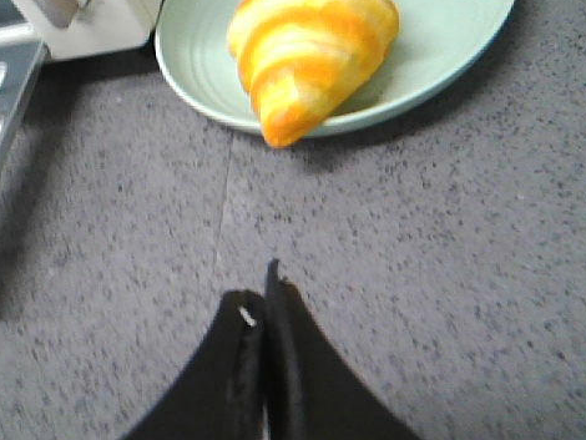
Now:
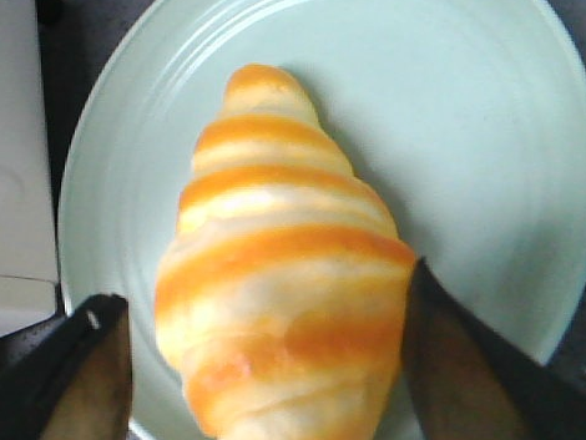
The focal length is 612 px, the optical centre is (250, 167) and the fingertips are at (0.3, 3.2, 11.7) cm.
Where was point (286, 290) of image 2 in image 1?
out of view
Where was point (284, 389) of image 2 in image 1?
[310, 34]
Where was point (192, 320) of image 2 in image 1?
[265, 1]
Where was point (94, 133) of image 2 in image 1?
out of view
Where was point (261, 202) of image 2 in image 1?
out of view
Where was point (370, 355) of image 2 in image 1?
[360, 42]
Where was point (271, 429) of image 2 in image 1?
[295, 49]
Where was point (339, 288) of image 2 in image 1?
out of view
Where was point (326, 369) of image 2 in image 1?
[335, 33]
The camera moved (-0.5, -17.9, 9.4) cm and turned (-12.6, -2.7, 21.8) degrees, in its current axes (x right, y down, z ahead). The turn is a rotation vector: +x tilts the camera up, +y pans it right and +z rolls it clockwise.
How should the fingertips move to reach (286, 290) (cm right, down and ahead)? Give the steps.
In image 1: out of view, so can't triangulate
Depth ≈ 15.6 cm
Right of the camera = (x - centre x) × depth / focal length = (286 - 250) × 15.6 / 612 = 0.9 cm
Down from the camera = (y - centre y) × depth / focal length = (290 - 167) × 15.6 / 612 = 3.1 cm
From the fingertips = (right, down, depth) - fingertips = (0.9, 3.1, 15.6) - (0.3, 3.2, 11.7) = (0.6, -0.1, 3.9) cm
If I closed now, would that point be between the fingertips? no
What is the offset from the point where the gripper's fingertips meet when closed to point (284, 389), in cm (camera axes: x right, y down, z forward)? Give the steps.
In image 1: (310, 34)
Lens distortion: small
With the camera's turn undone = (310, 34) rotated by (12.6, 2.7, -21.8) degrees = (259, -134)
Parallax in y = -134 - 389 = -523 px
Pixels from centre = -134 - 167 = -301 px
Depth = (focal length × move down - pixels from centre × move ahead) / parallax = (612 × (-17.9) - (-301) × 9.4) / (-523) = (-10954.8 - (-2829.4)) / (-523) = -8125.4 / (-523) = 15.5 cm
Right of the camera = (x - centre x) × depth / focal length = (284 - 250) × 15.5 / 612 = 0.9 cm
Down from the camera = (y - centre y) × depth / focal length = (389 - 167) × 15.5 / 612 = 5.6 cm
From the fingertips = (right, down, depth) - fingertips = (0.9, 5.6, 15.5) - (0.3, 3.2, 11.7) = (0.6, 2.4, 3.8) cm
If I closed now, would that point be between the fingertips? no
